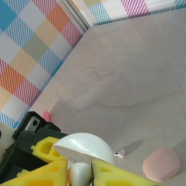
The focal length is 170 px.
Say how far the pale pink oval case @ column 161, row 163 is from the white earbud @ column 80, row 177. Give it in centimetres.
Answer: approx 24.4 centimetres
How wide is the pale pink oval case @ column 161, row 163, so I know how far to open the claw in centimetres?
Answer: I'd put it at 5.9 centimetres.
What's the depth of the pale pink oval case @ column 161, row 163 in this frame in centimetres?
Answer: 27.5 centimetres.
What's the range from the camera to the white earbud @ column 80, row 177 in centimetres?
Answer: Estimated at 8.0 centimetres.
